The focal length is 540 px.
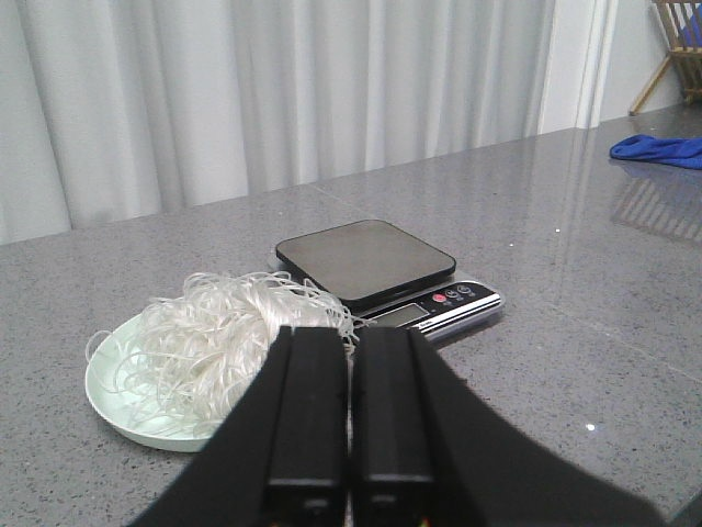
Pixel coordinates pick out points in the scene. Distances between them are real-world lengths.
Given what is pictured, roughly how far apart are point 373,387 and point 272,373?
0.059 feet

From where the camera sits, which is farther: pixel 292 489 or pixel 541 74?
pixel 541 74

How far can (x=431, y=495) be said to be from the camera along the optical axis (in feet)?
0.250

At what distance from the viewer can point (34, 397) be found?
1.278 ft

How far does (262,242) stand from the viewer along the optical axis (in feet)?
2.105

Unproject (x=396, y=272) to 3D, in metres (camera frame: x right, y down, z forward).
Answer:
(0.040, 0.030, 0.485)

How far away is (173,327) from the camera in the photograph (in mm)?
380

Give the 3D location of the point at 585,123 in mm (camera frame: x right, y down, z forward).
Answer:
(509, -252, 1182)

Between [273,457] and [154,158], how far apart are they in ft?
2.318

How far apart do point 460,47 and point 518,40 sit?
0.154 m

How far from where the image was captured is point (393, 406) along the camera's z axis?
90 mm

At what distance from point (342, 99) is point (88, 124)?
0.377 meters

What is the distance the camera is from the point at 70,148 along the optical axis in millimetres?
670

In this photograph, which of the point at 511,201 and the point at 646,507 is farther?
the point at 511,201

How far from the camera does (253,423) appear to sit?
0.080m

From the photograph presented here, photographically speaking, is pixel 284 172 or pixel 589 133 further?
pixel 589 133

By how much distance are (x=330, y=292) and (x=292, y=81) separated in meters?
0.448

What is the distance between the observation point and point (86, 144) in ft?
2.221

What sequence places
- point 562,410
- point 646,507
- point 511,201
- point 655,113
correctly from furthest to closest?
point 655,113 → point 511,201 → point 562,410 → point 646,507

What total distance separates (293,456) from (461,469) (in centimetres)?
2.4

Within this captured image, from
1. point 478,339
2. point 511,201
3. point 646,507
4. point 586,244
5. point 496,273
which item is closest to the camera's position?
point 646,507

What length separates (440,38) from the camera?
0.922 meters

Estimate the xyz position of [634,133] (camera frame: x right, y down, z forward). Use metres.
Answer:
(0.589, -0.220, 1.131)
